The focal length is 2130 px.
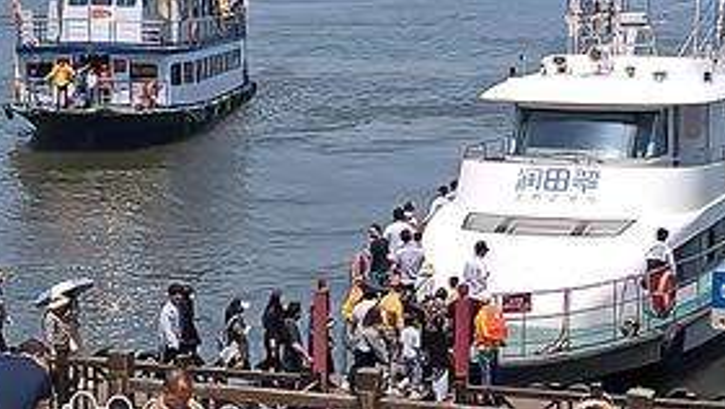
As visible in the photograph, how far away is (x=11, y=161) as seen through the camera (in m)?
61.9

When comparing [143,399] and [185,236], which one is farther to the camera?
[185,236]

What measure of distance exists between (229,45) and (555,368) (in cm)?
4793

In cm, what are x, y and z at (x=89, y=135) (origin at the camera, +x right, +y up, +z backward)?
(-814, 204, -6327)

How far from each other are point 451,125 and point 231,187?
682 inches

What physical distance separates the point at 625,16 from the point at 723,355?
20.0 ft

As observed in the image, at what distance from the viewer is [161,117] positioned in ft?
211

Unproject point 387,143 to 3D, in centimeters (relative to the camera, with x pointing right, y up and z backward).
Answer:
(77, 190, -6660)

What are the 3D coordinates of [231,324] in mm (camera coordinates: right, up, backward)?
(-1479, -1361, -24106)

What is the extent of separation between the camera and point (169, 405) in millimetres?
13422

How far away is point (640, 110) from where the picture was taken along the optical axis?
2998 cm

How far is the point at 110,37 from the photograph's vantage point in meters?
63.0

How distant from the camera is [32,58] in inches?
2480

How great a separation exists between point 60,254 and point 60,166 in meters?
15.2

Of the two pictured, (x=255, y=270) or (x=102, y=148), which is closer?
(x=255, y=270)

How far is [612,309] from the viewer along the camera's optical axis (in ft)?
89.8

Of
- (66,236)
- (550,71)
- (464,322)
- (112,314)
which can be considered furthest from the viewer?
(66,236)

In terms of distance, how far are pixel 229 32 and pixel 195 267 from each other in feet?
99.3

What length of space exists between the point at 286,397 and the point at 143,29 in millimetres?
49646

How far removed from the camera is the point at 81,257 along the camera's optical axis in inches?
1777

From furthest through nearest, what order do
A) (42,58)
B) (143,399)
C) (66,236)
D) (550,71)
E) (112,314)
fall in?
(42,58), (66,236), (112,314), (550,71), (143,399)

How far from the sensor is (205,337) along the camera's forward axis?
35.9m

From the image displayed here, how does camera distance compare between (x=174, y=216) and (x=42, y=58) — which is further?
(x=42, y=58)
